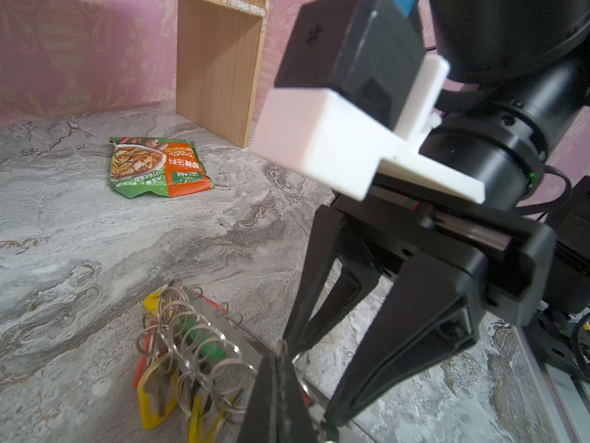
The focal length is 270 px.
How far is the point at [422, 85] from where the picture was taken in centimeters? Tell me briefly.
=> The depth is 8.1cm.
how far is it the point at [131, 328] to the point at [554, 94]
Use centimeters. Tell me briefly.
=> Straight line: 28.8cm.
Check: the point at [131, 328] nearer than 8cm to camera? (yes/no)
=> no
